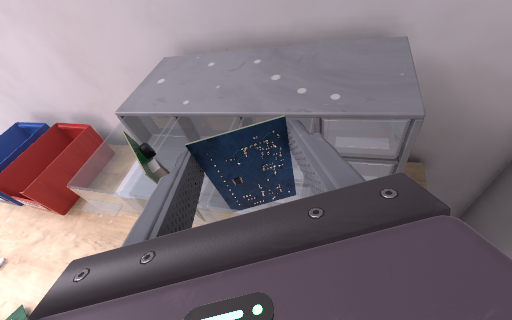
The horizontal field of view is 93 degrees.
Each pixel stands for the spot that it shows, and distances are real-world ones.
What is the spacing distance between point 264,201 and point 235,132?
0.370ft

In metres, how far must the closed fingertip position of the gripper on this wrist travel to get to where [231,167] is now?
0.02

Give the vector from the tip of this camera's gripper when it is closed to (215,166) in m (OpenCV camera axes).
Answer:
(-0.021, 0.013, 0.002)

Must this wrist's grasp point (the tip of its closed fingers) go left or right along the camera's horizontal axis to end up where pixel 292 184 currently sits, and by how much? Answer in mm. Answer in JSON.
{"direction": "right", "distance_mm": 45}

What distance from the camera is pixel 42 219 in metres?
0.67

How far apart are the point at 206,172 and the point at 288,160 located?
0.07m

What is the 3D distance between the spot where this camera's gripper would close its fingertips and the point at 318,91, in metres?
0.15

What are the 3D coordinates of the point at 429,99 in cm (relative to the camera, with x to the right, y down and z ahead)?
(30.8, -10.7, 43.0)

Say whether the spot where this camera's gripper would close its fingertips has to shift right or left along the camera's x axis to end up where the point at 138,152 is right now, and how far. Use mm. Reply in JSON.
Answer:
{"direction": "left", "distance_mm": 106}

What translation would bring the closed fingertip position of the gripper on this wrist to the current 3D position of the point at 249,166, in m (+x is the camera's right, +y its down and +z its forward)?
(0.005, 0.013, 0.012)

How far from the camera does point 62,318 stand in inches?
2.30

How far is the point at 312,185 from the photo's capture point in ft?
0.41

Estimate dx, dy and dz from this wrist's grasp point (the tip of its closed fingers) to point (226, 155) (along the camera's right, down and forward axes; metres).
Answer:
(-0.012, 0.005, -0.005)

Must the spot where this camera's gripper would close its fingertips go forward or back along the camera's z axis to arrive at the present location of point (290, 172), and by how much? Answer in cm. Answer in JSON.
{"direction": "forward", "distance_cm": 3.2}

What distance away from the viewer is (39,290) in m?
0.54

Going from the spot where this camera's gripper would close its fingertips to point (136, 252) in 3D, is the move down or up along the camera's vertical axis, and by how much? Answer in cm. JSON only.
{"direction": "down", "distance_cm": 3.6}

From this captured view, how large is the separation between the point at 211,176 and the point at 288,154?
0.214ft

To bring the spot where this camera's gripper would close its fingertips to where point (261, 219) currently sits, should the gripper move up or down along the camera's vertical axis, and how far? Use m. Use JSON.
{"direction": "down", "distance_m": 0.026}

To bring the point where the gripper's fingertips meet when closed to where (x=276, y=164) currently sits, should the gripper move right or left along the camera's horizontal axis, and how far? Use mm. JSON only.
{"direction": "right", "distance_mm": 27}

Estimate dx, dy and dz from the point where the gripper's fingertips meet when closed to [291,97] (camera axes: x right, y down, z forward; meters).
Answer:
(0.053, -0.068, 0.107)
